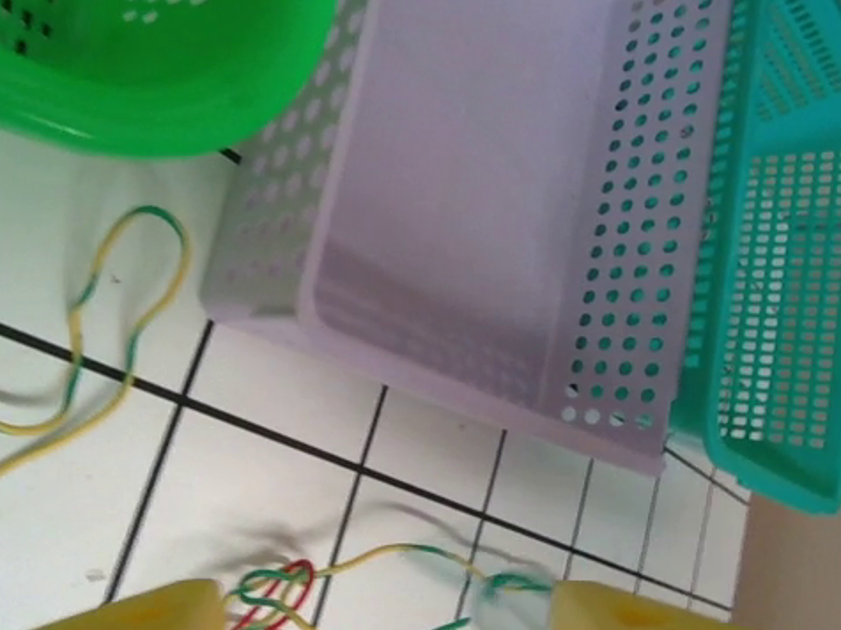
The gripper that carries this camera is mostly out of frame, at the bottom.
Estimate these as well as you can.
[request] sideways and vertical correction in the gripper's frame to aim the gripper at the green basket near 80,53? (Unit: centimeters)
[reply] left 10.2; up 6.0
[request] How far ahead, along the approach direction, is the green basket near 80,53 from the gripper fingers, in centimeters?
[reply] 18.6
